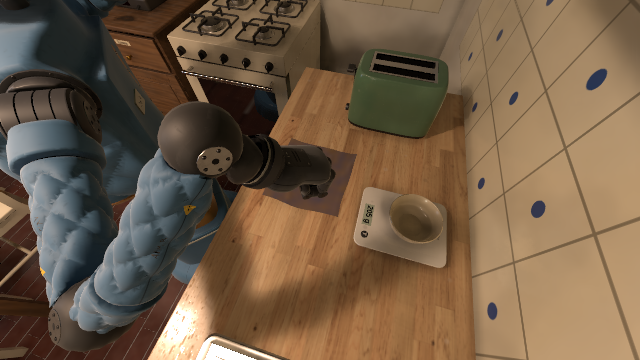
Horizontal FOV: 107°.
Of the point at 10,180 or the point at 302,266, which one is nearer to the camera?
the point at 302,266

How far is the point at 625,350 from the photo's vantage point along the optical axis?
25.0cm

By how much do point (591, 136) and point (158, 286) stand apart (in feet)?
2.014

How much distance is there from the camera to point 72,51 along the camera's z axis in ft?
1.540

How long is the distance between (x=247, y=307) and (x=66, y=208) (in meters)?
0.357

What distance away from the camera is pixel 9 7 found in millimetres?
438

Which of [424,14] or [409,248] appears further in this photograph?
[424,14]

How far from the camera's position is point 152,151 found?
64.3cm

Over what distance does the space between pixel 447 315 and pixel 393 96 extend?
1.800ft

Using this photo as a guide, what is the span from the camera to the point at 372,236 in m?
0.585

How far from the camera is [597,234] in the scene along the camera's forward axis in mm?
305

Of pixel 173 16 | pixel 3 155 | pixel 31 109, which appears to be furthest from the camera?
pixel 173 16

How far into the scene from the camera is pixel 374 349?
47.9 cm

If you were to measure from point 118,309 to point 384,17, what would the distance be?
1638 millimetres

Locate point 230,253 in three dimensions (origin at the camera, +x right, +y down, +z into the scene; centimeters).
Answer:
(-21.6, 17.7, 57.7)

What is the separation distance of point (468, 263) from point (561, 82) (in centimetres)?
40.8

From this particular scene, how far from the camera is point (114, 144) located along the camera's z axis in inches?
21.31

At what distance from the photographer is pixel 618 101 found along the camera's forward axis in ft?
1.053

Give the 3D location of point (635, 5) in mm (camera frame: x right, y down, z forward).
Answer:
(435, -241, 330)

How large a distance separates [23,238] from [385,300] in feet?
7.375

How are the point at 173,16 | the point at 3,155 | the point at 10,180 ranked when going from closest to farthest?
the point at 3,155, the point at 173,16, the point at 10,180

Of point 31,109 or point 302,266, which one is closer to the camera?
point 31,109

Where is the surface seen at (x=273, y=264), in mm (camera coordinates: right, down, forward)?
(-110, 199, 565)
